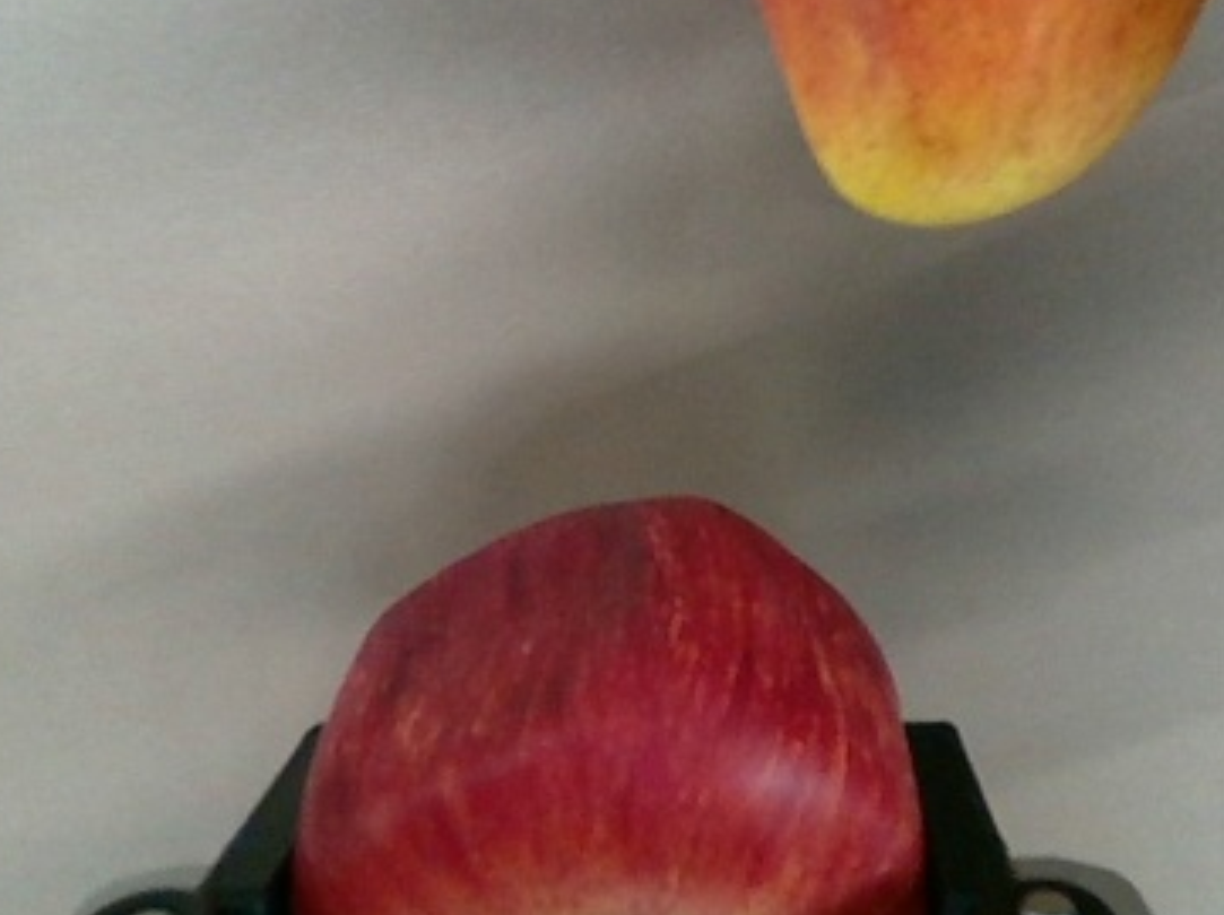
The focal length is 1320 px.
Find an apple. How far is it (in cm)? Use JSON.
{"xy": [608, 838], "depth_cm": 11.3}
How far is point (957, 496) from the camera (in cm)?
22.6
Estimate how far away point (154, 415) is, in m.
0.21
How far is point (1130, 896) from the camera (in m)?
0.25
